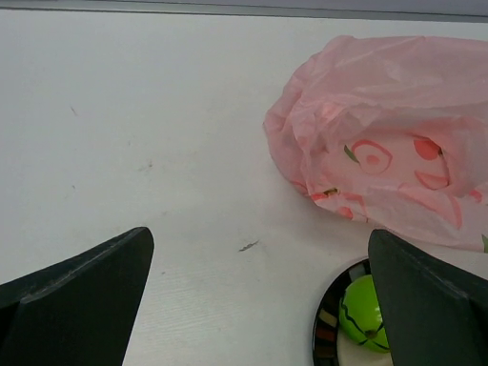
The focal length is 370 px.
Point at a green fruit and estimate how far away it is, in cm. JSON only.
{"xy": [361, 324], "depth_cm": 38.0}
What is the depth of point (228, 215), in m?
0.488
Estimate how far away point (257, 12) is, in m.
0.672
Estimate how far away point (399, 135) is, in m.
0.585
